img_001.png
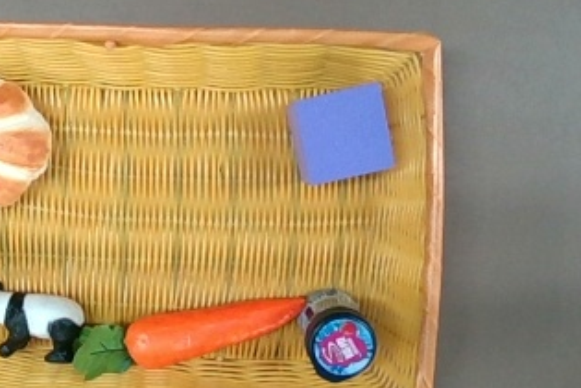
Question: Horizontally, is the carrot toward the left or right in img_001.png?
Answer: Left.

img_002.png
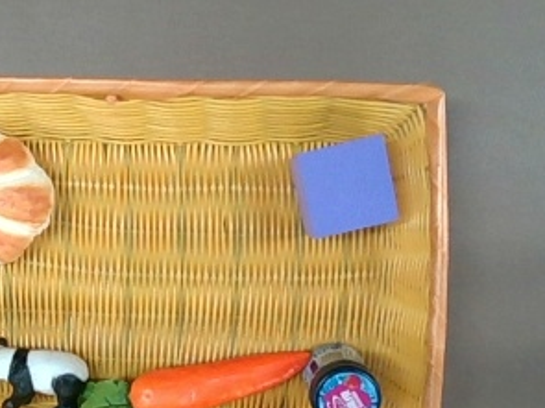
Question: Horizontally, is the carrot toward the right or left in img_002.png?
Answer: Left.

